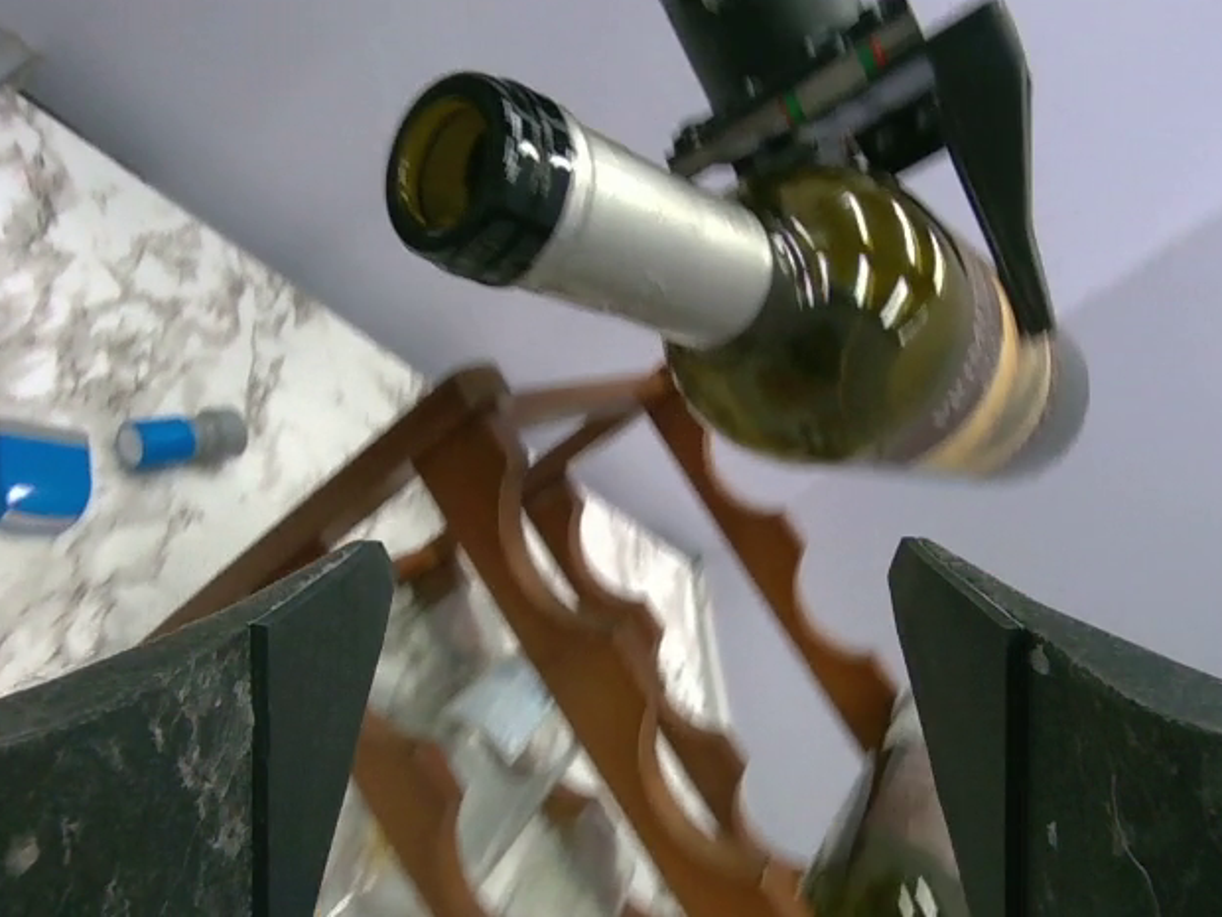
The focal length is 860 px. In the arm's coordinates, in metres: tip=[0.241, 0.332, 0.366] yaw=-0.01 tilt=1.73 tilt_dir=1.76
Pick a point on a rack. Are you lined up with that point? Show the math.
Rack: pixel (450, 444)
Where the gripper would land, going straight down: left of the image
Offset right in the image ≈ 0.011 m
Offset up in the image ≈ 0.141 m
Image right, in the arm's axes = (cos(yaw), sin(yaw)) = (cos(-0.01), sin(-0.01)) = (1.000, -0.010)
Image up, in the arm's axes = (-sin(yaw), cos(yaw)) = (0.010, 1.000)
Move = offset right × image right + offset up × image up = 0.011 × (1.000, -0.010) + 0.141 × (0.010, 1.000) = (0.012, 0.141) m
Goal = tip + move = (0.241, 0.332) + (0.012, 0.141) = (0.253, 0.473) m
Distance to move = √(0.012² + 0.141²) = 0.142 m
Lined up (within 0.02 m)? 0.142 ≥ 0.02, so no
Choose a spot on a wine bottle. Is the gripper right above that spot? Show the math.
Wine bottle: pixel (826, 310)
Where the gripper would land, going straight down: left of the image
Offset right in the image ≈ 0.009 m
Offset up in the image ≈ 0.056 m
Image right, in the arm's axes = (cos(yaw), sin(yaw)) = (cos(-0.01), sin(-0.01)) = (1.000, -0.010)
Image up, in the arm's axes = (-sin(yaw), cos(yaw)) = (0.010, 1.000)
Move = offset right × image right + offset up × image up = 0.009 × (1.000, -0.010) + 0.056 × (0.010, 1.000) = (0.010, 0.056) m
Goal = tip + move = (0.241, 0.332) + (0.010, 0.056) = (0.251, 0.388) m
Distance to move = √(0.010² + 0.056²) = 0.057 m
Lined up (within 0.02 m)? 0.057 ≥ 0.02, so no
